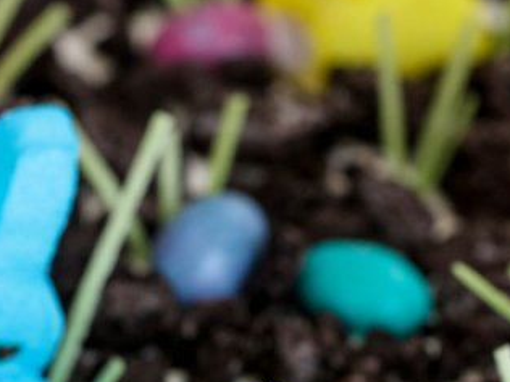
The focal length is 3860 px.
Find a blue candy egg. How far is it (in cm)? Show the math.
Position in the image: (365, 287)
Opposite edges: (302, 266), (430, 308)
Span in pixels = sqrt((430 - 302)^2 + (308 - 266)^2) = 135 px
Physical span: about 2.0 cm
Depth = focal length * physical span / span in pixels = 3860 * 2.0 / 135 = 57.2 cm
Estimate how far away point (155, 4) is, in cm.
68.3
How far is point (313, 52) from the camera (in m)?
0.649
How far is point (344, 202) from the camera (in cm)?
60.5
